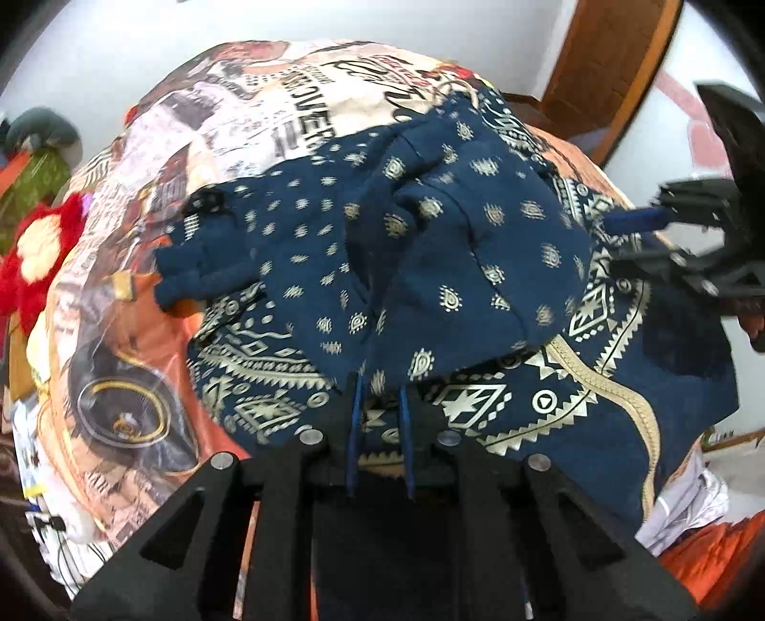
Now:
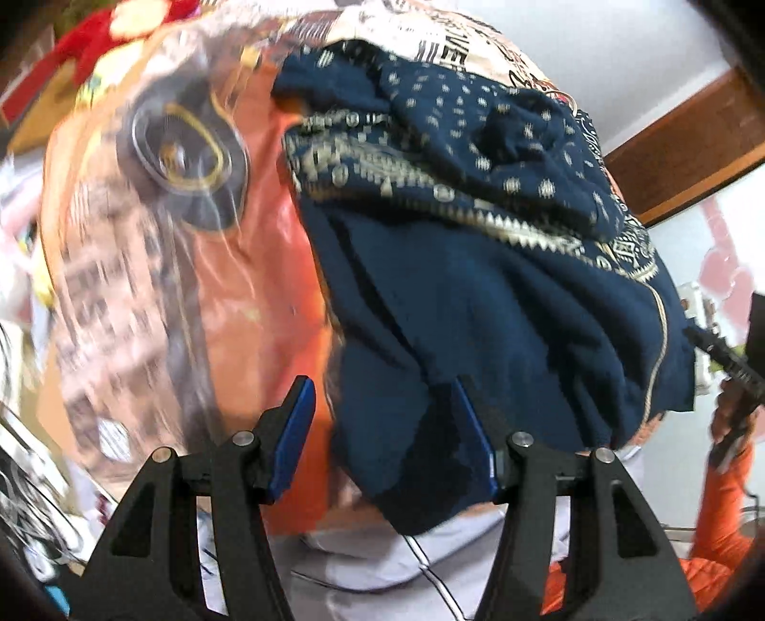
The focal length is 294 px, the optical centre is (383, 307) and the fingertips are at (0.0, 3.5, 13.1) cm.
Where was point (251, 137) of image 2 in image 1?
[168, 366]
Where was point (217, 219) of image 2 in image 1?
[182, 457]
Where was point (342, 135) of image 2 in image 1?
[231, 331]
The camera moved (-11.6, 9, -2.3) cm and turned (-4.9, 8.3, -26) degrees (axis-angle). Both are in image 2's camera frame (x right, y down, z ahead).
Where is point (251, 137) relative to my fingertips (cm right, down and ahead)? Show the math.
In image 1: (168, 366)
Lens distortion: too large to triangulate
Depth by eye ≈ 21.3 cm
Right of the camera ≈ -11.9 cm
Down from the camera ≈ -15.3 cm
From the fingertips = (right, down, depth) - fingertips = (-11.9, -15.3, 21.3) - (0.0, 3.5, 13.1) = (-11.9, -18.8, 8.2) cm
Would the fingertips close on that exact spot? no
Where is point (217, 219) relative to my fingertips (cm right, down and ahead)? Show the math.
In image 1: (182, 457)
Lens distortion: too large to triangulate
Depth by eye ≈ 19.3 cm
Right of the camera ≈ -12.8 cm
Down from the camera ≈ -6.8 cm
From the fingertips = (right, down, depth) - fingertips = (-12.8, -6.8, 19.3) - (0.0, 3.5, 13.1) = (-12.8, -10.3, 6.2) cm
Would the fingertips close on that exact spot? no
